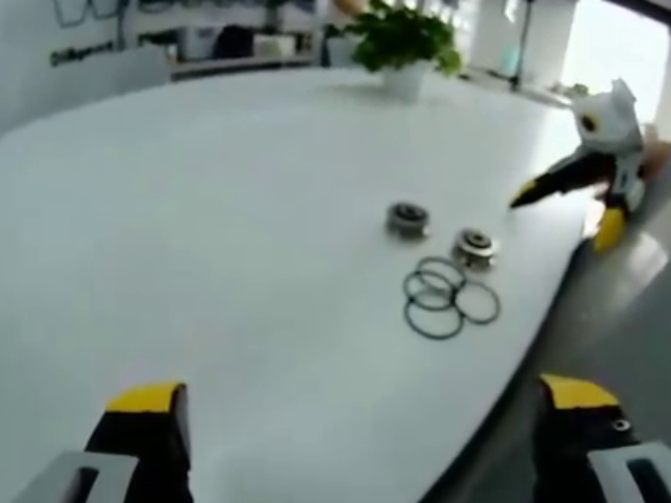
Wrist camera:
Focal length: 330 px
camera to the spot at x=534, y=58 distance pls
[a] 0.353 metres
[b] 1.697 metres
[c] 0.774 metres
[d] 3.723 metres
[d]

camera to the spot at x=501, y=442 distance pls
[a] 0.483 metres
[b] 0.153 metres
[c] 0.860 metres
[d] 0.272 metres
[b]

camera to the spot at x=612, y=113 distance pls
[a] 0.107 metres
[b] 1.063 metres
[c] 0.495 metres
[d] 0.230 metres
[d]

